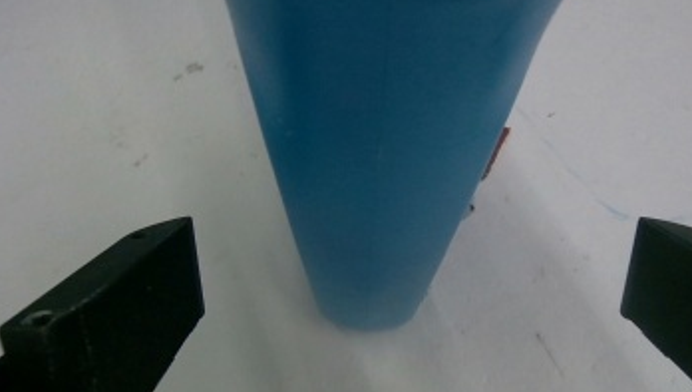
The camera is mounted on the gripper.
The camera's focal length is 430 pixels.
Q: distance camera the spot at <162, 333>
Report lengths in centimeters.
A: Approximately 8.1 cm.
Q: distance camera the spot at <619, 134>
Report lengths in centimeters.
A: I'd estimate 20.9 cm.
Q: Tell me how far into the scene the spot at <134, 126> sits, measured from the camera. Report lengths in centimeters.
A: It's 21.6 cm away.
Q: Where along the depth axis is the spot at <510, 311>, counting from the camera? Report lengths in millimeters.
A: 171 mm.
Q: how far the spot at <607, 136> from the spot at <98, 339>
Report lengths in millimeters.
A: Approximately 226 mm.
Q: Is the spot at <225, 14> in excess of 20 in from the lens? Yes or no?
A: no
